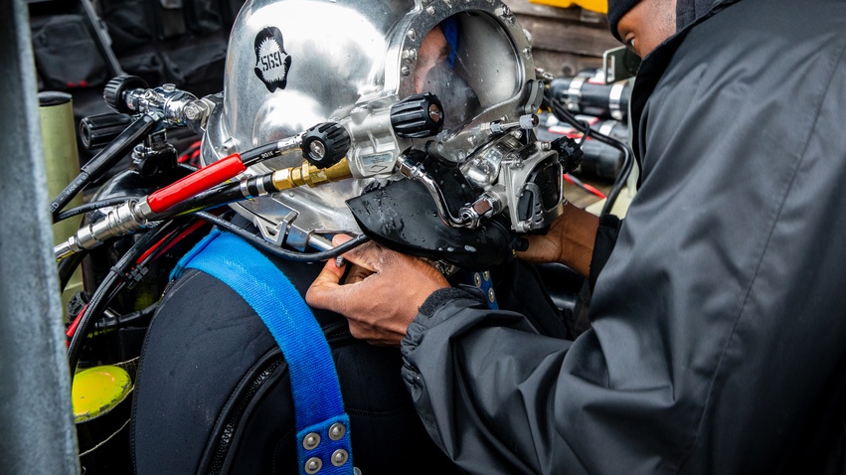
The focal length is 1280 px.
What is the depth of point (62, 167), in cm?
163.6
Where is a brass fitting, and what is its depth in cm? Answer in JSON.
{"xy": [309, 175], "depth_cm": 138.0}
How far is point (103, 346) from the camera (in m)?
1.588
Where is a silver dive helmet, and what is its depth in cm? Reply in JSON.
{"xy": [389, 103], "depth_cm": 138.4}
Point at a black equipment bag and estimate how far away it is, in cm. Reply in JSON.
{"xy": [176, 6], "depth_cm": 304.3}
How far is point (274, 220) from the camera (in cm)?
145.3
